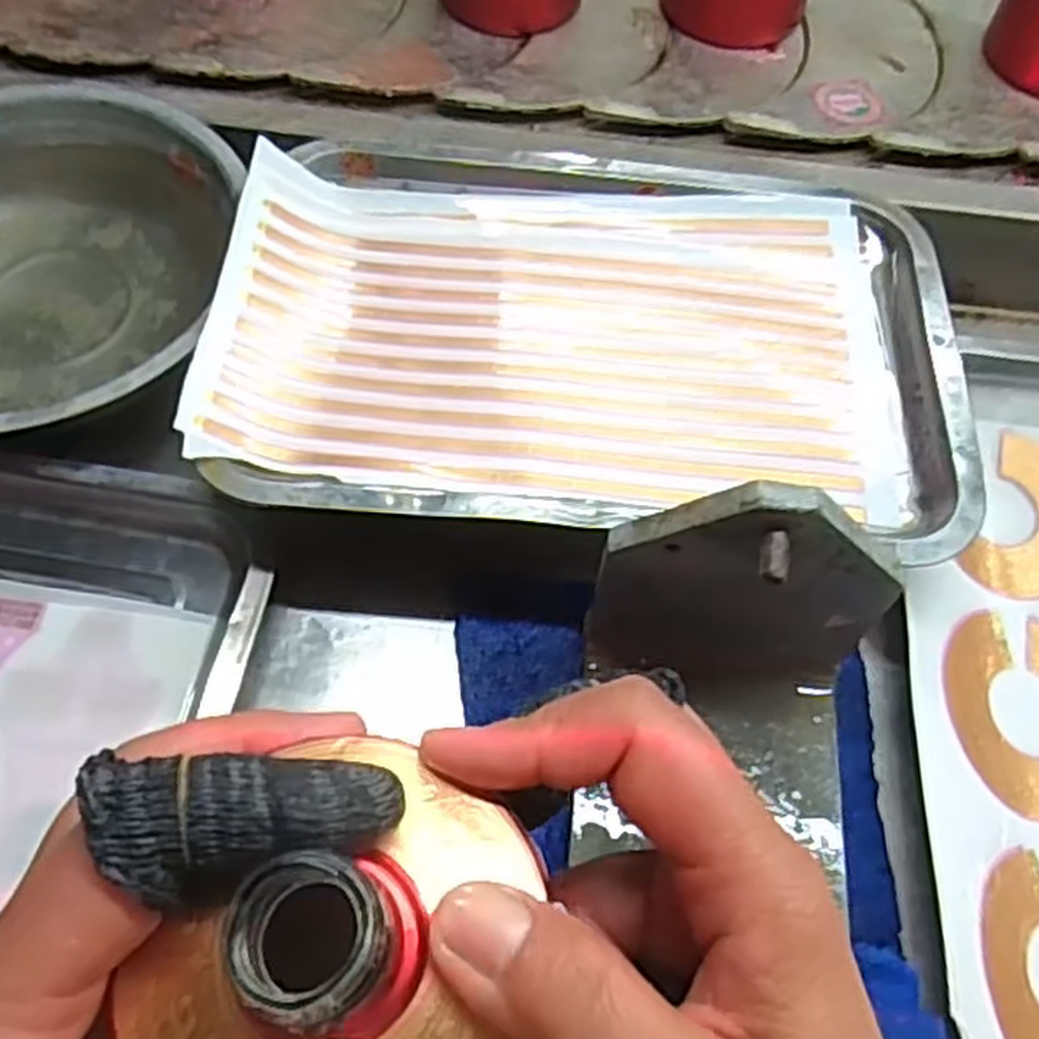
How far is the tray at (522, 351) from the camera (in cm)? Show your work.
Endpoints: (198, 336), (972, 407)
Actual size ≈ 33.4 cm
Size in the image = √((972 − 198)² + (407 − 336)²) = 777 px
Focal length ≈ 960 px
Distance from the camera = focal length × actual size / size in the image = 960 × 33.4 / 777 = 41.3 cm
